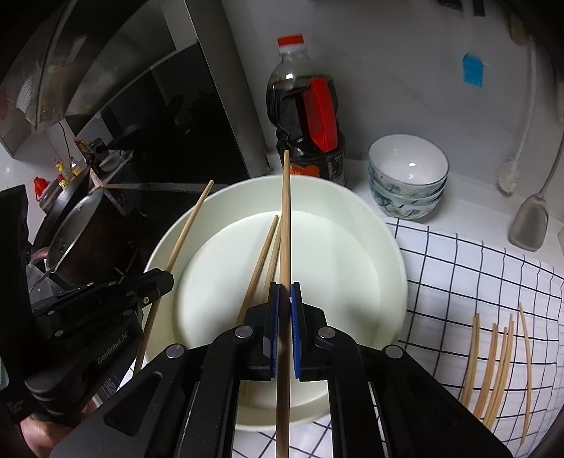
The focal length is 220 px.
1. What is the depth value of pixel (152, 99) in inches?
approximately 11.7 inches
2. What is the depth value of pixel (315, 232) in inches?
approximately 11.4 inches
3. What is the depth value of pixel (258, 83) in inches?
approximately 12.0 inches
4. What is the depth value of pixel (414, 247) in inches?
approximately 10.0 inches
